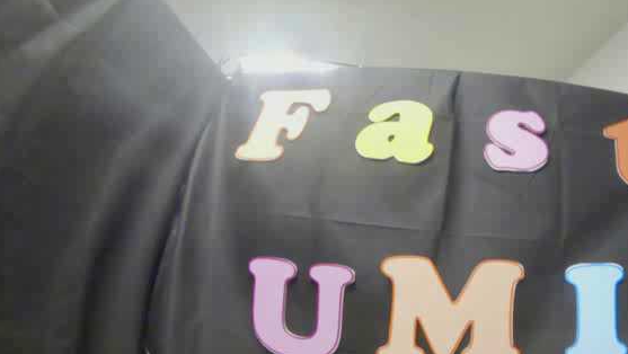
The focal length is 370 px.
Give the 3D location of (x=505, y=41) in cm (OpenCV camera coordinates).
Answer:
(143.8, -136.8, 260.0)

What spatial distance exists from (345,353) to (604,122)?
1140 millimetres

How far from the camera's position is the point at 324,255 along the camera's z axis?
995 mm

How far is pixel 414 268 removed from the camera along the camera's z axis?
0.888m

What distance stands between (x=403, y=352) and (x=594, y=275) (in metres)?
0.557

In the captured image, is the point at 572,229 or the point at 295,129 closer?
the point at 572,229

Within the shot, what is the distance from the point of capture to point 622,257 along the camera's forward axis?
698mm

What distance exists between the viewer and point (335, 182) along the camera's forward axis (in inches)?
43.33

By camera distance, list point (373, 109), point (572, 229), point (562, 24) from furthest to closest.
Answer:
point (562, 24), point (373, 109), point (572, 229)

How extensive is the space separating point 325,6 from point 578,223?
2633mm

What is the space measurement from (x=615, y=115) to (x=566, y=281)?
0.691 m

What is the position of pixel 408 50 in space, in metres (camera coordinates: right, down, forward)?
(0.719, -1.279, 2.990)

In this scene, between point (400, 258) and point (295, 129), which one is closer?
point (400, 258)

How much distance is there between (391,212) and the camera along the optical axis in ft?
3.252

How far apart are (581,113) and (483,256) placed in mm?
664

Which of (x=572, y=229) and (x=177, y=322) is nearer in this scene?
(x=572, y=229)

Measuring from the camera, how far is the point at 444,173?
0.998 m

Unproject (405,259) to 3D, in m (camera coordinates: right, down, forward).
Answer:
(0.230, 0.244, 0.908)

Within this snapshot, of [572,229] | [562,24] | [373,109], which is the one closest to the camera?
[572,229]

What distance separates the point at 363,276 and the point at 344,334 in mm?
181

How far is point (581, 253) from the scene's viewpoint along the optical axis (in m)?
0.756

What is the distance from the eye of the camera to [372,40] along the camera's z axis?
2.964 meters

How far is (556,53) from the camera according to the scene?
8.296 feet
